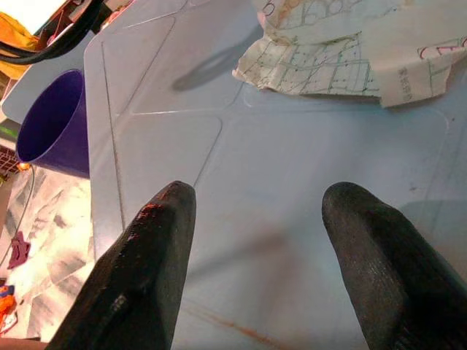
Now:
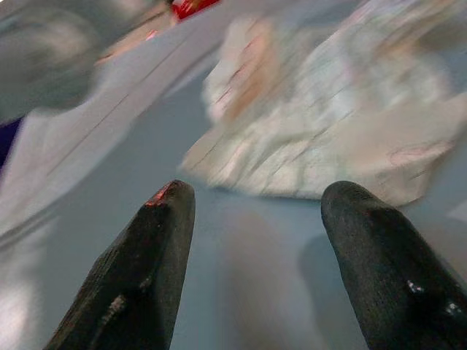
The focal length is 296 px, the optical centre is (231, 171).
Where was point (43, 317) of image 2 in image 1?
hidden
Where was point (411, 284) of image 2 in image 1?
on the gripper
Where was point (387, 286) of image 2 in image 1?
on the gripper
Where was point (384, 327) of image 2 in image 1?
on the gripper
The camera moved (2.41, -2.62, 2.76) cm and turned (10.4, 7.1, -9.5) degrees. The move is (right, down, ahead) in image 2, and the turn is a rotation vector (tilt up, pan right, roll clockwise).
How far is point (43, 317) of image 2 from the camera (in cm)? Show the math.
Same point in image 1: hidden, so can't triangulate
Depth ≈ 13.1 cm
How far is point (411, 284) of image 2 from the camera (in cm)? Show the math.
Same point in image 1: it moves with the camera, so can't triangulate
Depth ≈ 5.8 cm
